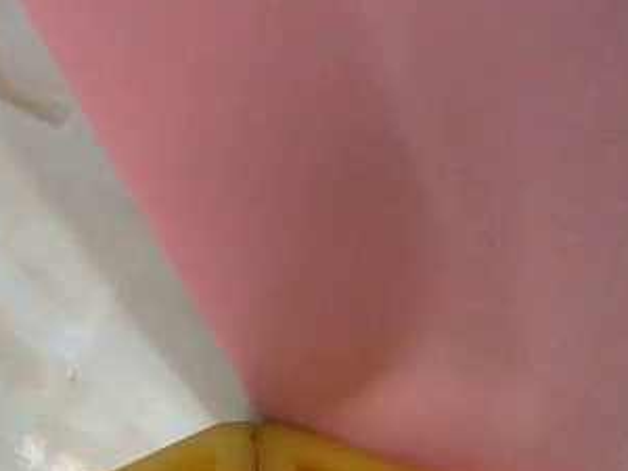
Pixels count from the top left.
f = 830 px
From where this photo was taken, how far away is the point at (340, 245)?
The point at (340, 245) sits about 76 mm away.
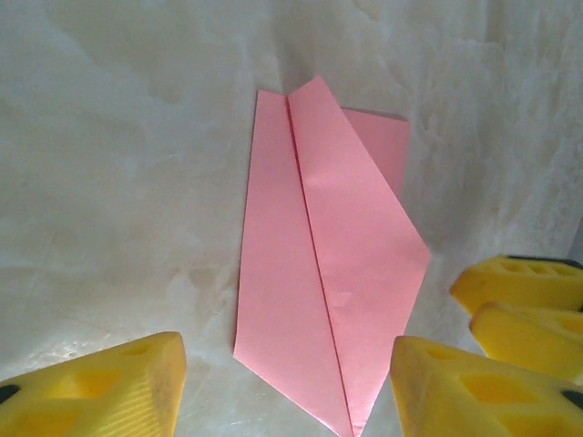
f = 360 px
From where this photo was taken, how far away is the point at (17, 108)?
The point at (17, 108) sits about 81 mm away.
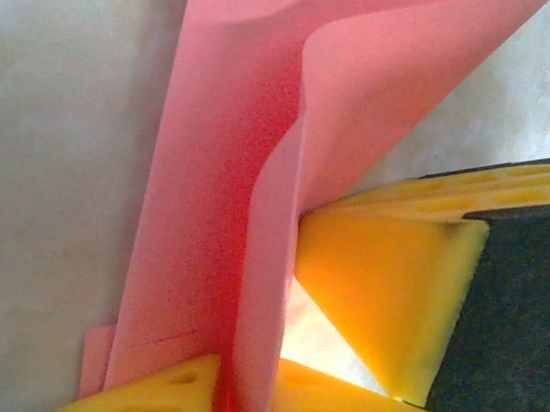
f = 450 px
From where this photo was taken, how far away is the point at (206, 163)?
The point at (206, 163) sits about 77 mm away.
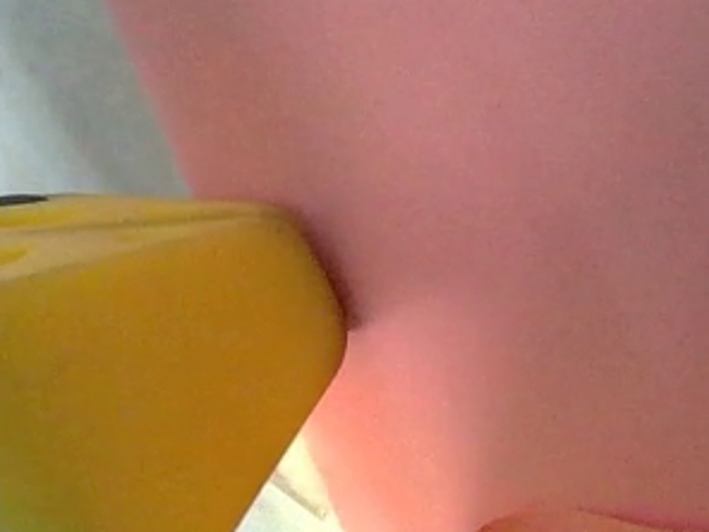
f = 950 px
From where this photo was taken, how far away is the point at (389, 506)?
The point at (389, 506) sits about 102 mm away.
